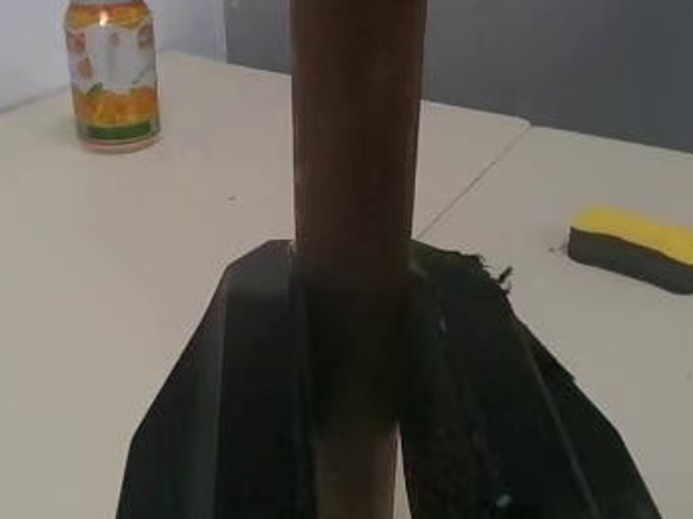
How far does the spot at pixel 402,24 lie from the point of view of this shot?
Approx. 2.8in
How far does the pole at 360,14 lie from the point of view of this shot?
Approx. 2.7in
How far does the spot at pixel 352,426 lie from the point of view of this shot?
Approx. 3.5in
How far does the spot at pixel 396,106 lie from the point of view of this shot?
Approx. 2.9in
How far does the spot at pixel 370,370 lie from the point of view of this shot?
Approx. 3.4in
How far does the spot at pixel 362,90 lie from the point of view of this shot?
Approx. 2.8in
